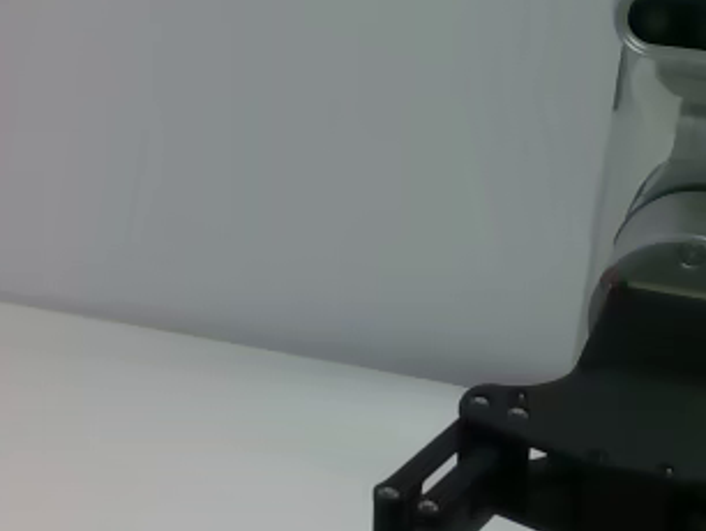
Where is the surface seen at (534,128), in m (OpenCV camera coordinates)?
(0.111, -0.085, 0.856)

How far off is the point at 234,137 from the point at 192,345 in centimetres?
13.2

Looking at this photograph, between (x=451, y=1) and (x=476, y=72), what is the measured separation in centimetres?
4.6

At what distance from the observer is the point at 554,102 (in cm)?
85.1

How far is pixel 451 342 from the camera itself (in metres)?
0.892

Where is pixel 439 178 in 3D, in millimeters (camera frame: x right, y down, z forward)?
(54, -54, 871)

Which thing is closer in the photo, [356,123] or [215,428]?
[215,428]

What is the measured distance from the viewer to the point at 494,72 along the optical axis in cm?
85.2

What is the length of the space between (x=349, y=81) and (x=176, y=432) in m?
0.259

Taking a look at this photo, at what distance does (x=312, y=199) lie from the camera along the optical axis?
0.884 meters

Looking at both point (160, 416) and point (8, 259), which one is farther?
point (8, 259)

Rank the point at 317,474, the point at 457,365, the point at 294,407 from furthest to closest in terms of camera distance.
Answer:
the point at 457,365 > the point at 294,407 > the point at 317,474

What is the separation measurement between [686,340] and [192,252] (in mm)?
535

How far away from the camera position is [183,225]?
89.9 cm

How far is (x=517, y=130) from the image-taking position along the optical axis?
0.858 meters

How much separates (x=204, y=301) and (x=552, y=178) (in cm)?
23.6

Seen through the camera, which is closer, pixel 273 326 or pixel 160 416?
pixel 160 416

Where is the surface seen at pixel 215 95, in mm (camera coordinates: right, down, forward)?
(-85, -106, 879)

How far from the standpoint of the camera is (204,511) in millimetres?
636

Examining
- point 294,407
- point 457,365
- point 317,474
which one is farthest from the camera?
point 457,365

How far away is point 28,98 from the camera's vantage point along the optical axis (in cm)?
89.5

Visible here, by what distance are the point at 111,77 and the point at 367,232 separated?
0.611ft

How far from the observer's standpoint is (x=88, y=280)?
3.004 feet
